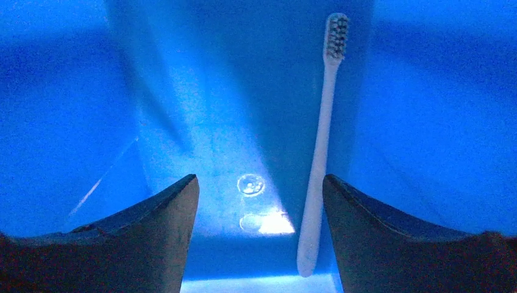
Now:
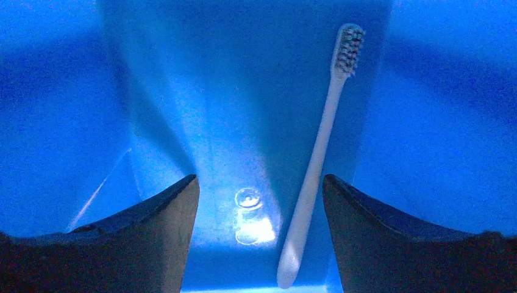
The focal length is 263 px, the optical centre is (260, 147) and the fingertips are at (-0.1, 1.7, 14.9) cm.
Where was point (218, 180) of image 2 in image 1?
[220, 167]
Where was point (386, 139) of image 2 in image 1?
[381, 123]
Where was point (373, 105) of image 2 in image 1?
[366, 88]
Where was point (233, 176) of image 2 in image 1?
[234, 163]
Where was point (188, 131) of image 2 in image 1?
[189, 121]
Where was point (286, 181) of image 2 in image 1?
[287, 167]
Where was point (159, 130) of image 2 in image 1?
[162, 120]
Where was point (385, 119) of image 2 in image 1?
[379, 102]
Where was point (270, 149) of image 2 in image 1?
[270, 136]
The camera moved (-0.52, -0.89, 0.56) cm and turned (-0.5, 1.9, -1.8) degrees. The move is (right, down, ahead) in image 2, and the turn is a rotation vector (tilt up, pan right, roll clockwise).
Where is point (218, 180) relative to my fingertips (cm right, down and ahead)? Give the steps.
Same point in image 1: (220, 167)
Lens distortion: small, but the point shifts too little to triangulate reliably
Depth by eye ≈ 15.6 cm
Right of the camera = (x − centre x) × depth ÷ focal length = (218 − 260) × 15.6 ÷ 263 = -2.5 cm
Down from the camera = (y − centre y) × depth ÷ focal length = (180 − 147) × 15.6 ÷ 263 = 2.0 cm
From the fingertips = (right, down, depth) − fingertips = (-2.5, 2.0, 15.6) − (-0.1, 1.7, 14.9) = (-2.4, 0.3, 0.7) cm
Between the fingers? maybe
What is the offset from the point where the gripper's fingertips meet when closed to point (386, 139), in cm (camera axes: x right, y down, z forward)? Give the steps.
Same point in image 1: (381, 123)
Lens distortion: small
Corrected for the turn = (381, 123) rotated by (0.5, -1.9, 1.8) degrees = (371, 125)
Shift in x = 371 − 386 = -15 px
Pixels from centre = 371 − 260 = 111 px
Depth = (focal length × move right − pixels from centre × move ahead) ÷ shift = (263 × (-0.52) − 111 × 0.56) ÷ (-15) = (-136.76 − 62.16) ÷ (-15) = -198.92 ÷ (-15) = 13.3 cm
Right of the camera = (x − centre x) × depth ÷ focal length = (386 − 260) × 13.3 ÷ 263 = 6.4 cm
Down from the camera = (y − centre y) × depth ÷ focal length = (139 − 147) × 13.3 ÷ 263 = -0.4 cm
From the fingertips = (right, down, depth) − fingertips = (6.4, -0.4, 13.3) − (-0.1, 1.7, 14.9) = (6.5, -2.1, -1.6) cm
Between the fingers? no
